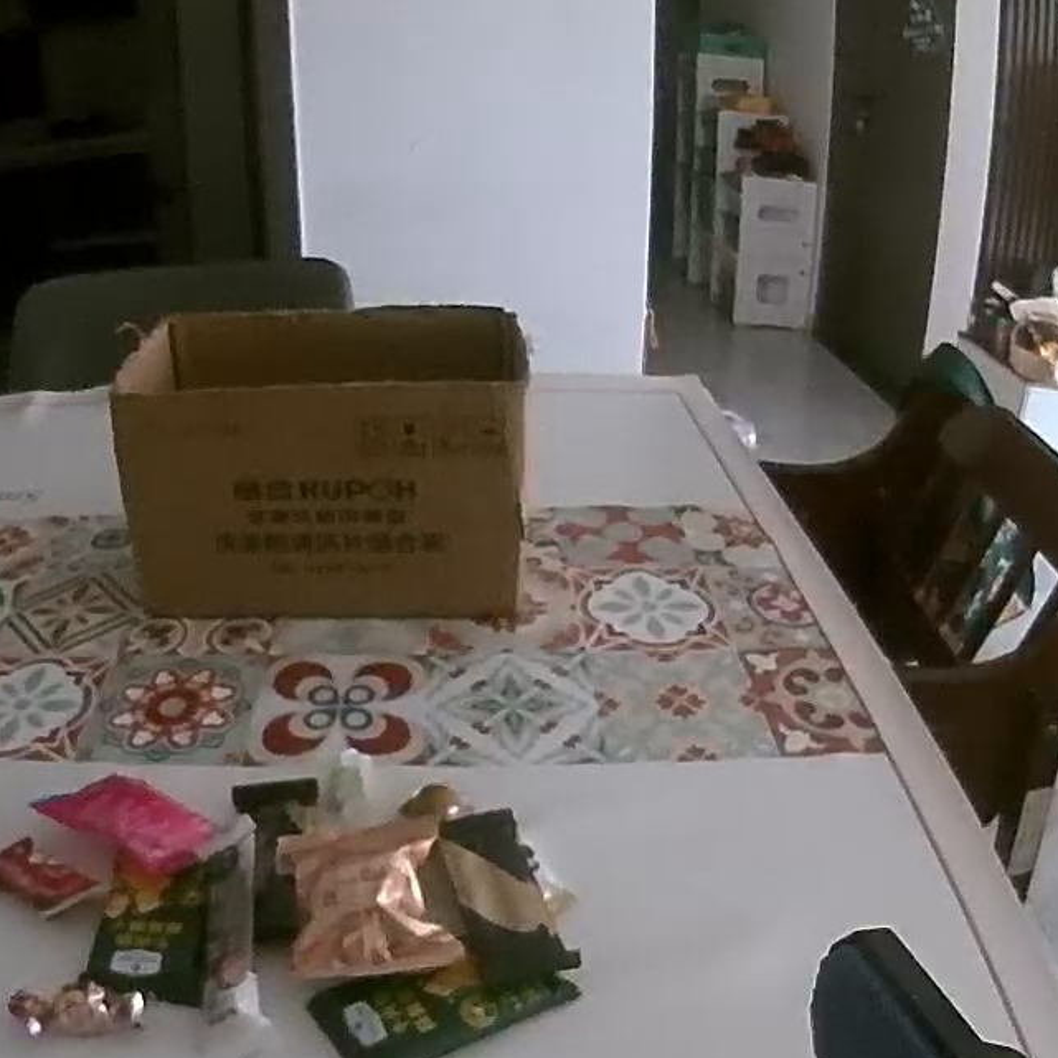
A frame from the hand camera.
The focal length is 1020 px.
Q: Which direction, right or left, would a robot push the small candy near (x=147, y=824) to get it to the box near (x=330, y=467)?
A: right
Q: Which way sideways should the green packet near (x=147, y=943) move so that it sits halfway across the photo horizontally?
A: right
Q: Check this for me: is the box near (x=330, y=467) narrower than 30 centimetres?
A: yes
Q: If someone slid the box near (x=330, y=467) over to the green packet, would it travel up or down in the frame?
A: down
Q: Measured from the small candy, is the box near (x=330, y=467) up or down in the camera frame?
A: up
